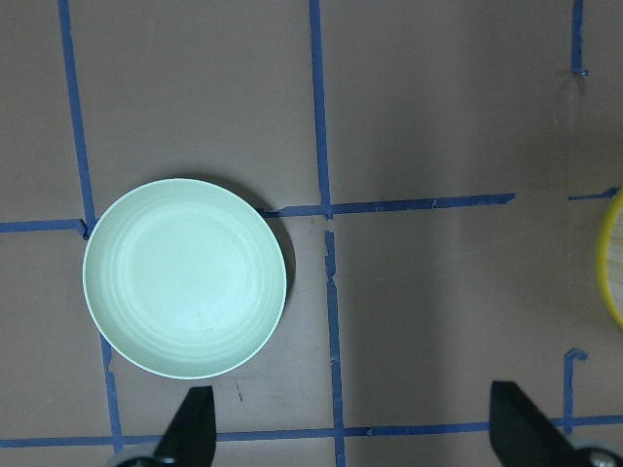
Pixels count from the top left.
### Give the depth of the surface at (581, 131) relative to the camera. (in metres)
0.435

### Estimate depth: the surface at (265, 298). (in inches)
17.9

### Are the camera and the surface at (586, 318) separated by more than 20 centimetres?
yes

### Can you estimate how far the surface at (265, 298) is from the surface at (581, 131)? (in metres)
0.349

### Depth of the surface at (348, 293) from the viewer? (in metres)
0.463

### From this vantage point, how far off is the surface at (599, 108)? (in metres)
0.431

